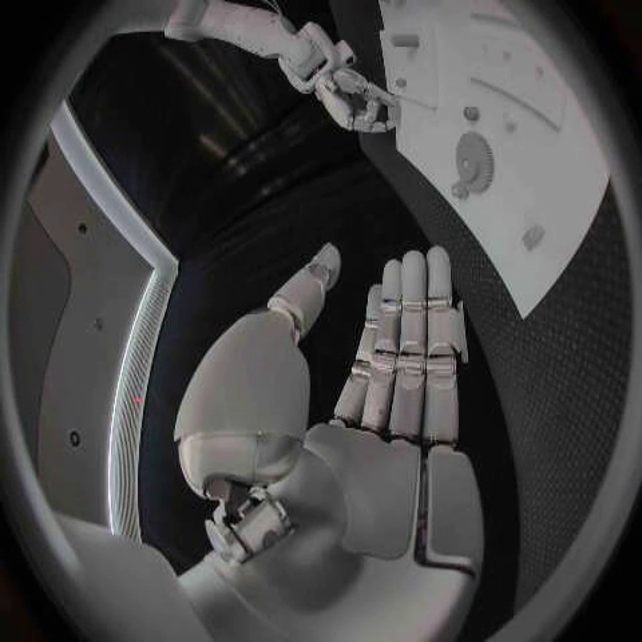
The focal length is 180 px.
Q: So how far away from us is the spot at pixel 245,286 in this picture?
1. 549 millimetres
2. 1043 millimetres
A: 2
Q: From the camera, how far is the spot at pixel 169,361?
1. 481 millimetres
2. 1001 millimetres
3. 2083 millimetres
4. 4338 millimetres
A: 2
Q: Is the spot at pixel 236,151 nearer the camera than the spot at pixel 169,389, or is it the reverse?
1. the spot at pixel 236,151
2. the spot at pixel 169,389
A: 2
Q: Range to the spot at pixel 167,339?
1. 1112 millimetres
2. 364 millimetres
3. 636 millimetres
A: 1
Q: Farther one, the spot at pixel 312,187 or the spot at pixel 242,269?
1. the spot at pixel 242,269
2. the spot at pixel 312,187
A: 2
